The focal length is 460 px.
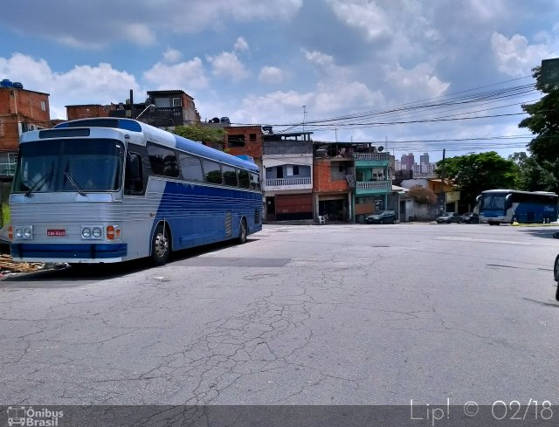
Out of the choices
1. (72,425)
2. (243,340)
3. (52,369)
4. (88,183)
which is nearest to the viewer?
(72,425)

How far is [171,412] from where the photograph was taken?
146 inches

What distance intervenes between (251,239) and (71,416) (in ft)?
57.9

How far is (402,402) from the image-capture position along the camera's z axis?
3922 mm

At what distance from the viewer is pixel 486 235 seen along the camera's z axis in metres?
23.6

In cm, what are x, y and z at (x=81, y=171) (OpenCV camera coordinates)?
(-407, -86, 953)

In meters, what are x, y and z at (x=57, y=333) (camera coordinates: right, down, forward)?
(-2.74, 1.47, 5.71)

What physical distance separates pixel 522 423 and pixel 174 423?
8.90 feet

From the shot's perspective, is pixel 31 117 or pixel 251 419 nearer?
pixel 251 419

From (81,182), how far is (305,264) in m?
5.68

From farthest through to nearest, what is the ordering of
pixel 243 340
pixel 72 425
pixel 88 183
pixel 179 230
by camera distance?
pixel 179 230 > pixel 88 183 > pixel 243 340 > pixel 72 425

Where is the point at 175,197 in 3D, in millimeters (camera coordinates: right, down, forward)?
(-2749, -414, 12211)

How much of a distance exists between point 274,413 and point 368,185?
51540 mm

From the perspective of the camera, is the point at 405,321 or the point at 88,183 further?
the point at 88,183

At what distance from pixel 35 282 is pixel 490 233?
22.7 metres

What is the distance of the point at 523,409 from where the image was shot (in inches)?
151

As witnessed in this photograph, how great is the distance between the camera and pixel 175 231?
12.4 meters

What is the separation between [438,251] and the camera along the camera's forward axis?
15.6 metres

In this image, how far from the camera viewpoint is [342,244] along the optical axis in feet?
59.2

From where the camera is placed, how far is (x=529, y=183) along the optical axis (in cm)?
5991

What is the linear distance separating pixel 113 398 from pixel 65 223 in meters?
6.42

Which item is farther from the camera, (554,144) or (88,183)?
(554,144)

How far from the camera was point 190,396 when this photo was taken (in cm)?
399
